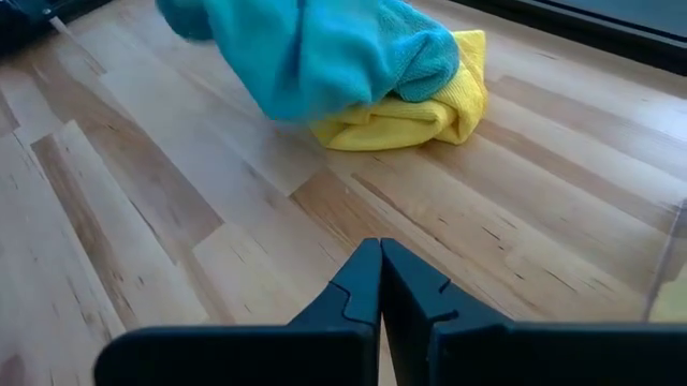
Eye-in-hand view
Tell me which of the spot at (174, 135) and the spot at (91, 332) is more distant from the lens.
spot at (174, 135)
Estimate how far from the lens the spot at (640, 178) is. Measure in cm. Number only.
22.4
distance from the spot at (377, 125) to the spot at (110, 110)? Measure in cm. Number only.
27.7
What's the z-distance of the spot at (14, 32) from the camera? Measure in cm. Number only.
43.4
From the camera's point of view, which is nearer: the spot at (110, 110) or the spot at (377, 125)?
spot at (377, 125)
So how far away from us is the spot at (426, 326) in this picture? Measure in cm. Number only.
6.1
